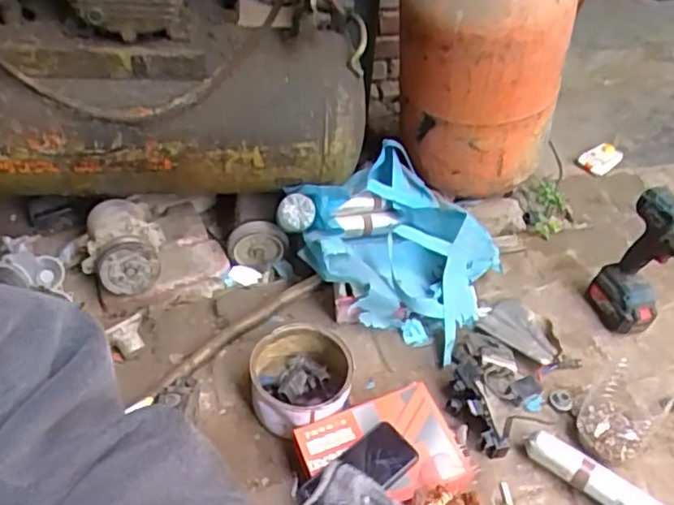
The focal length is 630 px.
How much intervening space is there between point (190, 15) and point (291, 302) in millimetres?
506

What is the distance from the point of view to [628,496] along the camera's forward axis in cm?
86.9

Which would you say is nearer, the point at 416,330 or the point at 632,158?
the point at 416,330

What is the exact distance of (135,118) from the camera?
934mm

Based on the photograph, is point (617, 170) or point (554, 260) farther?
point (617, 170)

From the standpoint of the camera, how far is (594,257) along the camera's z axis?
4.220ft

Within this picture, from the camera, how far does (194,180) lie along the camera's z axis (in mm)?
1056

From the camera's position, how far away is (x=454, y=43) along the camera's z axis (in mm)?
1119

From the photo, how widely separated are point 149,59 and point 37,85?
0.16m

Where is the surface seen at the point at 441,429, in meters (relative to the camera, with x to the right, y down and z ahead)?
(0.151, 0.257, 0.905)

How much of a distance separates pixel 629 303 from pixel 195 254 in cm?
79.7

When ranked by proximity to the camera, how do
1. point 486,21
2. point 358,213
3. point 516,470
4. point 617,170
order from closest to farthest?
point 516,470, point 486,21, point 358,213, point 617,170

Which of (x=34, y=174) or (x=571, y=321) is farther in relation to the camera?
(x=571, y=321)

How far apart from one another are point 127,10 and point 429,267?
66.4 centimetres

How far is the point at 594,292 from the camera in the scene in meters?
1.16

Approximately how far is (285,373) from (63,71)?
546mm

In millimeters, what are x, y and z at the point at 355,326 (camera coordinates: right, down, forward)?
(32, 131, 1105)

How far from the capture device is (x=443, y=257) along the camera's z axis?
1.15 metres

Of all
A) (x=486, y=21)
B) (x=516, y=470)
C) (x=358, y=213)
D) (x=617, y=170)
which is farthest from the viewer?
(x=617, y=170)

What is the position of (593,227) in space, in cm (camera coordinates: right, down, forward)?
(55.2, -5.3, 134.7)

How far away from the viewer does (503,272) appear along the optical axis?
1.21 metres

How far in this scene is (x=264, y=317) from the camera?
3.568 ft

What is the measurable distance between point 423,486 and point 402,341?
352mm
